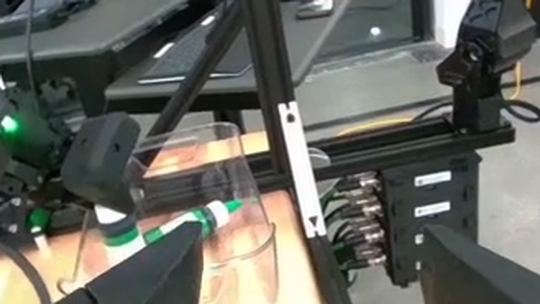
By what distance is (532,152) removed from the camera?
2353 millimetres

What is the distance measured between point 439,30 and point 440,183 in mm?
3020

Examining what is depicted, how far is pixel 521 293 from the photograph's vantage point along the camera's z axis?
75 millimetres

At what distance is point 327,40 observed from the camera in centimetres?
98.5

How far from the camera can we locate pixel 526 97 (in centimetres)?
285.6

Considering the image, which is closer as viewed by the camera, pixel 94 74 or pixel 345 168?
pixel 345 168

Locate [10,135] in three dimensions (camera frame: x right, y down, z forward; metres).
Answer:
(-0.187, -0.012, 0.378)

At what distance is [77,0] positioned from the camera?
3.843 feet

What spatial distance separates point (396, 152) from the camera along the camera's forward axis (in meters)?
0.656

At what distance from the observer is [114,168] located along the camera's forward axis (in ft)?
1.259

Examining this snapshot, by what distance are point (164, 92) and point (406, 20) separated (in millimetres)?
3089

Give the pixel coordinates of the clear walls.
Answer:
(224, 265)

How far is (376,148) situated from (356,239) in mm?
129

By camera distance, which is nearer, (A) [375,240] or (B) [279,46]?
(B) [279,46]

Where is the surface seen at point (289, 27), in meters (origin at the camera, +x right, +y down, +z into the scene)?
(0.039, -0.251, 1.072)

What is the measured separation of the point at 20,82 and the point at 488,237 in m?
1.598

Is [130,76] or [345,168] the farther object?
[130,76]

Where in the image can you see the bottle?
(210, 216)

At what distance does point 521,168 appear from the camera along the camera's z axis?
2.258 metres
